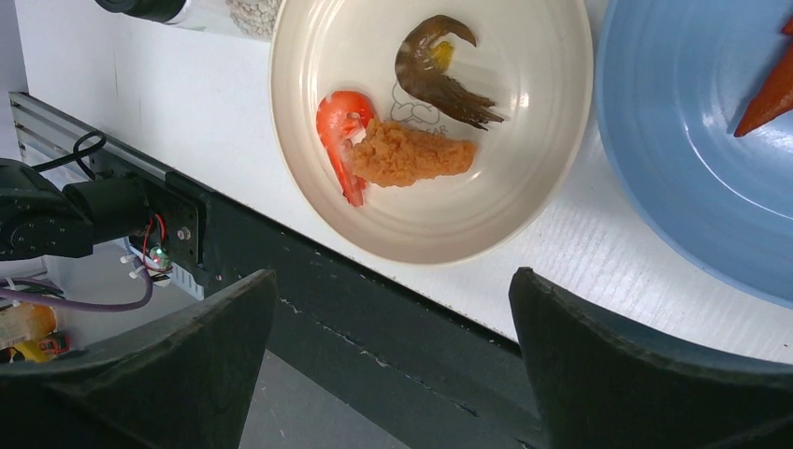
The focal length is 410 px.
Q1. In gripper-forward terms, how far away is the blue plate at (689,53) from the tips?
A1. 85 mm

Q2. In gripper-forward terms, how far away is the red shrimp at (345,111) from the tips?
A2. 143 mm

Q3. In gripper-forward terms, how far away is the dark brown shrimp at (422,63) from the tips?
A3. 136 mm

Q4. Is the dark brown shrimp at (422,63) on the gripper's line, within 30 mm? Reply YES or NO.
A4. YES

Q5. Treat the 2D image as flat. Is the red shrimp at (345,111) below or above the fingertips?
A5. above

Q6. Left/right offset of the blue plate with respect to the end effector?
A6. right 126 mm

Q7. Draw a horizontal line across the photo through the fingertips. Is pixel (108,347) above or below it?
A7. below

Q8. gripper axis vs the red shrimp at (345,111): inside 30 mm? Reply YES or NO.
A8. NO

